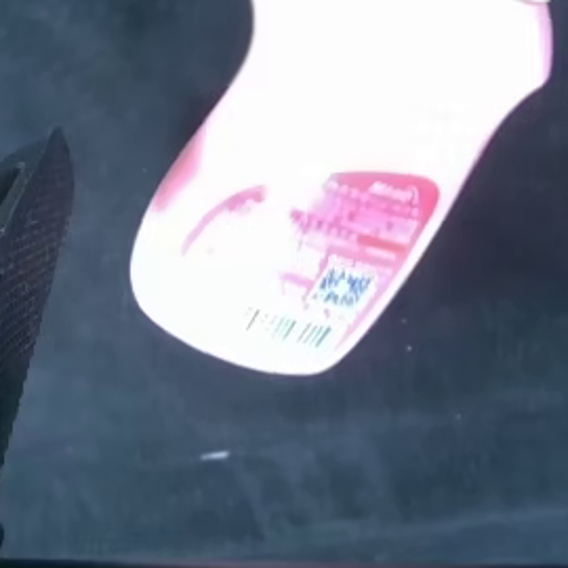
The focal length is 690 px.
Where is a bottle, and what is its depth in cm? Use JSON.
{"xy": [396, 57], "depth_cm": 10.3}
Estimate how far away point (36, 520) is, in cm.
26.5
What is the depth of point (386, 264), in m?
0.13
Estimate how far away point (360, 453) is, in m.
0.21
